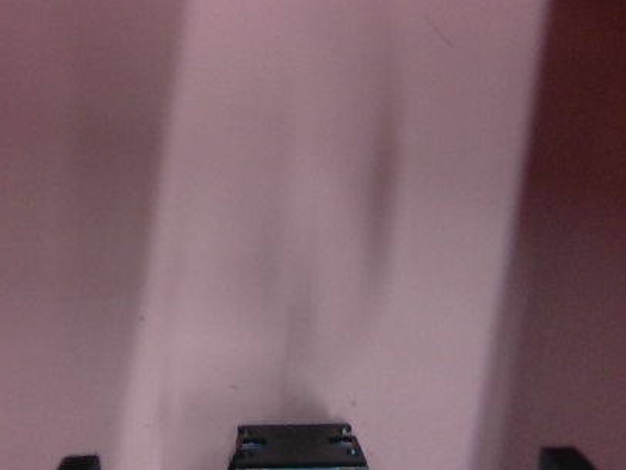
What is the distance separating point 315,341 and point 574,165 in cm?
8.7

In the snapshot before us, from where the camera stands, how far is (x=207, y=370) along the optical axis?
20.2 centimetres

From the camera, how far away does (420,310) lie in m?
0.20

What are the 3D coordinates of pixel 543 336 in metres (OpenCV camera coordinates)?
(0.065, 0.029, 0.210)

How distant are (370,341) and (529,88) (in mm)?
83

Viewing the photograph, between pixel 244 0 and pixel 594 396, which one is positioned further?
pixel 594 396

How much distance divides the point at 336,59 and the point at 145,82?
0.172 ft

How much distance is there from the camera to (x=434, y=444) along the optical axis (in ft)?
0.69

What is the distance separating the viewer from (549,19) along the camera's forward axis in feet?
0.66

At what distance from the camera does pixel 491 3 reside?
198 millimetres

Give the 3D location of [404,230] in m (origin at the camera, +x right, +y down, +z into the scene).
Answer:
(0.025, -0.001, 0.202)

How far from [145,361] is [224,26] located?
0.312ft

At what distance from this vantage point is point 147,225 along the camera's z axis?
0.20m

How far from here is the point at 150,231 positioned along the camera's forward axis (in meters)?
0.20

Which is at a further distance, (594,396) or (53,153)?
(594,396)

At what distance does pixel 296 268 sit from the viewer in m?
0.20

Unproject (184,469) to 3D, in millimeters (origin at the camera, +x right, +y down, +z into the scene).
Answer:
(-37, 67, 204)

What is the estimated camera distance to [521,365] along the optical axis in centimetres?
21.0

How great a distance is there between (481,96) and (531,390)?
3.34 inches

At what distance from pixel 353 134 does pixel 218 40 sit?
0.04 metres
